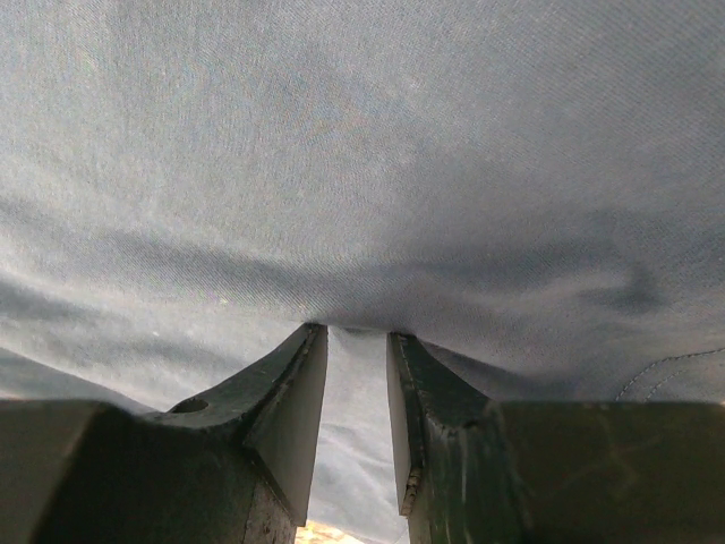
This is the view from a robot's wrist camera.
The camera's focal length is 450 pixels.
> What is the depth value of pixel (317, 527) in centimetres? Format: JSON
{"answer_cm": 32.6}
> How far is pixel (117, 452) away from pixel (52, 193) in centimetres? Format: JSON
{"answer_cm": 15.3}
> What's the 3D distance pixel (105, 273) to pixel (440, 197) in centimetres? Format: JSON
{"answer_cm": 14.2}
